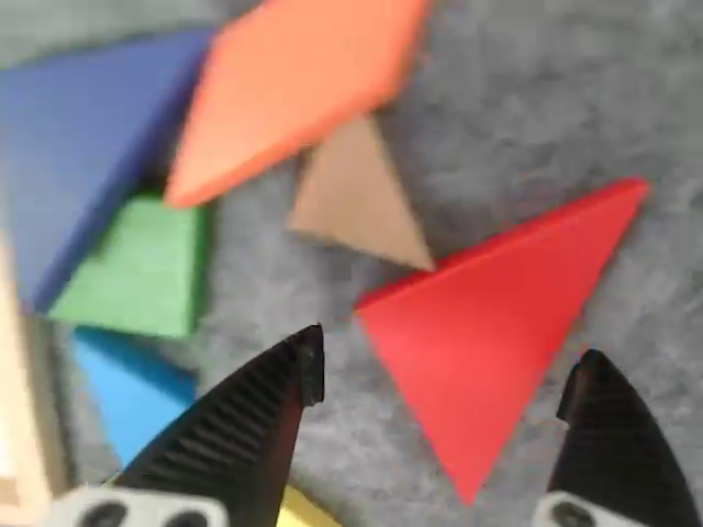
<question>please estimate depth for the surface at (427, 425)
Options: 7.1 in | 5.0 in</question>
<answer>5.0 in</answer>
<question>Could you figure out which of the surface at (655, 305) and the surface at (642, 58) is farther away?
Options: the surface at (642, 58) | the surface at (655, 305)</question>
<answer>the surface at (655, 305)</answer>
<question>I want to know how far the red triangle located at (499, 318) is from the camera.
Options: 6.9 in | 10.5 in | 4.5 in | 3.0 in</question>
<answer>4.5 in</answer>
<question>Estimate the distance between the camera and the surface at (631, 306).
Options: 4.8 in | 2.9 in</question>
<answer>4.8 in</answer>
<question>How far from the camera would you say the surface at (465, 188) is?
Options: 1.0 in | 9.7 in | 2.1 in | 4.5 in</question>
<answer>4.5 in</answer>
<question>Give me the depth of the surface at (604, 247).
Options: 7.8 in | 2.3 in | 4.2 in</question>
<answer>4.2 in</answer>
